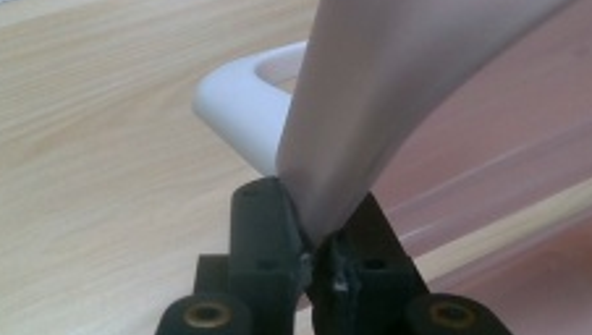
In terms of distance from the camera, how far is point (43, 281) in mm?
294

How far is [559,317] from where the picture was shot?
1.073ft

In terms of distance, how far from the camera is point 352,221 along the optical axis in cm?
9.5

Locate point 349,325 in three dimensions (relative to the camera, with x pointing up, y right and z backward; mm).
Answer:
(-22, 7, -81)

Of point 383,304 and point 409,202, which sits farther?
point 409,202

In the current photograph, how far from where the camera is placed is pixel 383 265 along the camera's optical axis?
0.083 metres

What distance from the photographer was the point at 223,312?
7.3 centimetres

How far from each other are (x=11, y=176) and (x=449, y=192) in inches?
9.77

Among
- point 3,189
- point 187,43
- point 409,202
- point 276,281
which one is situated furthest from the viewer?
point 187,43

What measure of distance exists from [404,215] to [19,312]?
0.216 meters

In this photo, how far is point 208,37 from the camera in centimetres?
37.6

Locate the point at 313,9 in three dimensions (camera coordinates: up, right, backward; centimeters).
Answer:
(11.0, 1.1, -40.1)

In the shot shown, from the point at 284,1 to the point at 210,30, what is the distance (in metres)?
0.058

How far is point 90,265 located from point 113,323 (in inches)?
1.36

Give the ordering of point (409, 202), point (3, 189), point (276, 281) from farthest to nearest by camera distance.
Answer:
point (3, 189) > point (409, 202) > point (276, 281)

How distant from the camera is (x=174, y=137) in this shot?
0.342 meters

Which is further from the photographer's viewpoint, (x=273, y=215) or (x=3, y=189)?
(x=3, y=189)

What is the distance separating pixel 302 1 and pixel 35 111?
194mm

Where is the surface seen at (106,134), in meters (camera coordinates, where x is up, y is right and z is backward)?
(0.020, -0.115, -0.335)

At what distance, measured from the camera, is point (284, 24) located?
1.285ft

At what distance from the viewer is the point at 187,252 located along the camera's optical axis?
1.032ft
